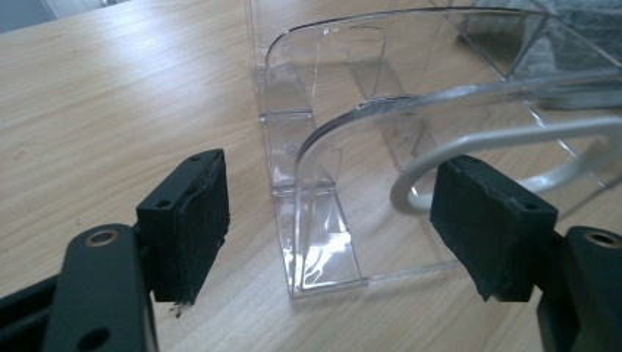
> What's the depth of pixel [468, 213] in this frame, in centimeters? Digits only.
8.7
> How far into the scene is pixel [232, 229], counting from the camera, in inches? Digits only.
8.4
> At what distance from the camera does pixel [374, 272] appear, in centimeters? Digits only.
20.0
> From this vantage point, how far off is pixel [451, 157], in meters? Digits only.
0.100
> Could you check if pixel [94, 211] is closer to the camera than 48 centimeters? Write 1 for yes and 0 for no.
1
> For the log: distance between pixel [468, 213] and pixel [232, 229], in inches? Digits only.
6.4
